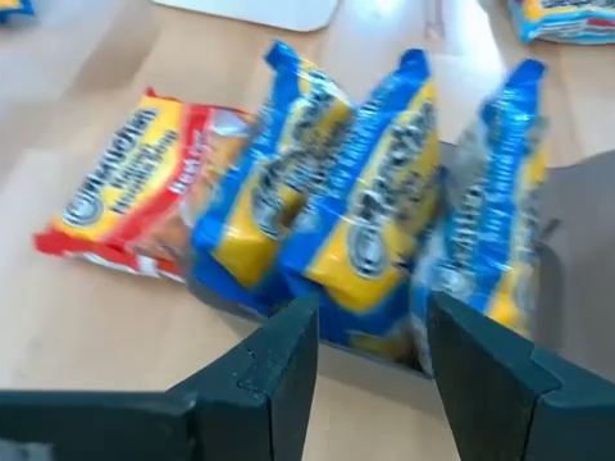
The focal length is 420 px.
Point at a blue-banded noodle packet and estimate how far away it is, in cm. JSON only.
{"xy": [350, 247], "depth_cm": 14.8}
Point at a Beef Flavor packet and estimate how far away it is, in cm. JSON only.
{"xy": [122, 224], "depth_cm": 23.1}
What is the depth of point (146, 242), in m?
0.226
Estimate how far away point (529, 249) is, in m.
0.143
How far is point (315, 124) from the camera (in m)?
0.183
